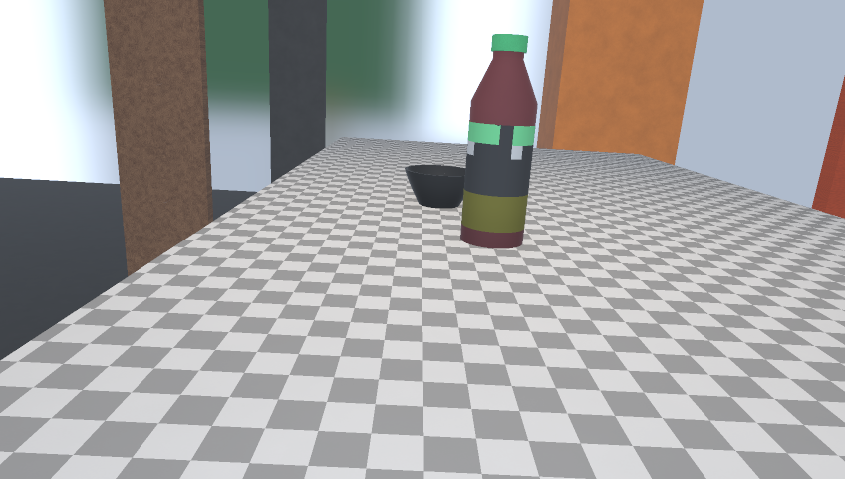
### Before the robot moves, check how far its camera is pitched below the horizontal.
about 15°

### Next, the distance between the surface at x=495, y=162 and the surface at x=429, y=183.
about 0.158 metres

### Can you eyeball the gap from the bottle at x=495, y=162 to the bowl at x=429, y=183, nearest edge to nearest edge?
about 0.087 metres

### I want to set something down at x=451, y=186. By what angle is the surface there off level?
about 66°

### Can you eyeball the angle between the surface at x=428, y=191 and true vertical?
about 26°

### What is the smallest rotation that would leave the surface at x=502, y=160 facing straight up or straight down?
about 90°

